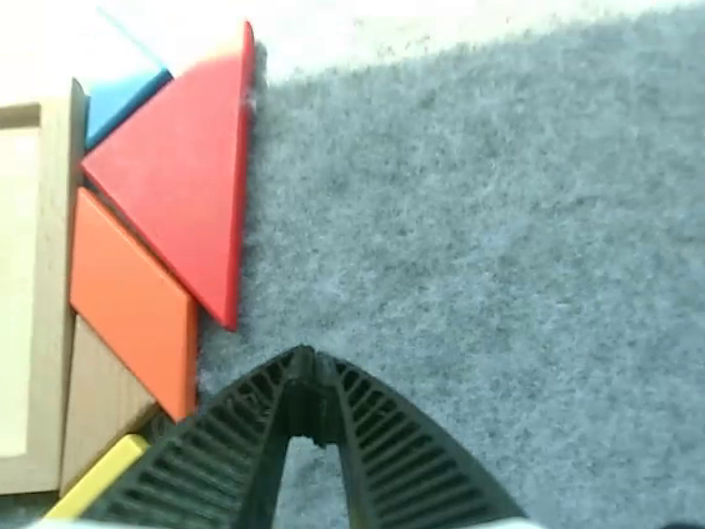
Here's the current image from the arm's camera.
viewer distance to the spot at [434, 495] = 8.6 cm
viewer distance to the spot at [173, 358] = 15.2 cm
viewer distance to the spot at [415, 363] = 16.0 cm
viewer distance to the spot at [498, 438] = 15.5 cm
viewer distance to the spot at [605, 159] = 17.0 cm
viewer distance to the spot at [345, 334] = 16.2 cm
